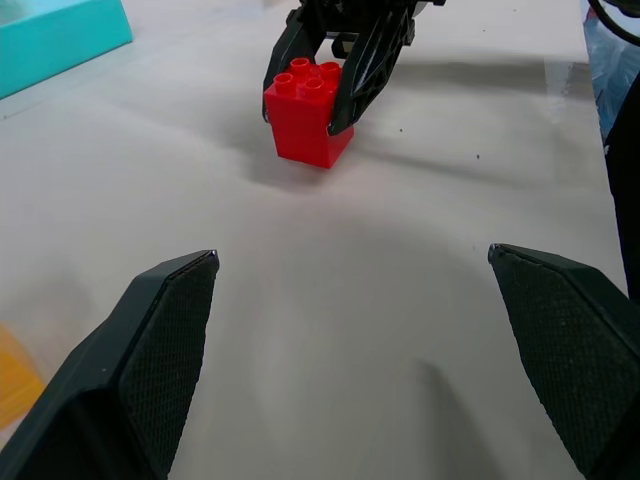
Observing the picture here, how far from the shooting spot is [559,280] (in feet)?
0.243

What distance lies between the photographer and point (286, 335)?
0.124 metres

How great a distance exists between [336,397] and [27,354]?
0.099 m

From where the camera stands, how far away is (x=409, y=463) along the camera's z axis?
0.096 meters

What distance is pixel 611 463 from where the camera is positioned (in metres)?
0.062

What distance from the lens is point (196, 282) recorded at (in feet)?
0.289

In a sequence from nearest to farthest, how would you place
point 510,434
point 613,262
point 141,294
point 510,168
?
point 141,294 < point 510,434 < point 613,262 < point 510,168

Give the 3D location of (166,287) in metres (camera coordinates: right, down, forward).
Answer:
(-0.029, 0.009, 0.075)

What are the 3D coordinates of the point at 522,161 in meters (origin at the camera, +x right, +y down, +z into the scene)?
(0.104, -0.041, 0.202)

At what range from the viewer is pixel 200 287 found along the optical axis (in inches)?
3.56

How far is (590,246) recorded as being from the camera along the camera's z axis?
0.151 metres

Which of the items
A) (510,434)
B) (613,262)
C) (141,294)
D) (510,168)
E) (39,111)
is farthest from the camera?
(39,111)

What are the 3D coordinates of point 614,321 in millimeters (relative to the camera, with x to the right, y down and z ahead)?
(47, 13, 63)

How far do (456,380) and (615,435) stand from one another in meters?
0.052

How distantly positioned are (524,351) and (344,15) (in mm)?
191

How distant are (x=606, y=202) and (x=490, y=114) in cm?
9.6

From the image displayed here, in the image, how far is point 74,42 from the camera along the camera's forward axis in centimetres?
34.3

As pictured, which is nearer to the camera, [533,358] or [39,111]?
[533,358]

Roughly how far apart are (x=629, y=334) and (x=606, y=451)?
19 mm

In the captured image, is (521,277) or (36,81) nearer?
(521,277)

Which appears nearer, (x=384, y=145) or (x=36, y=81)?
(x=384, y=145)

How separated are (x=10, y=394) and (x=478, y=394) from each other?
0.132 metres

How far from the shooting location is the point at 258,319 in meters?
0.128
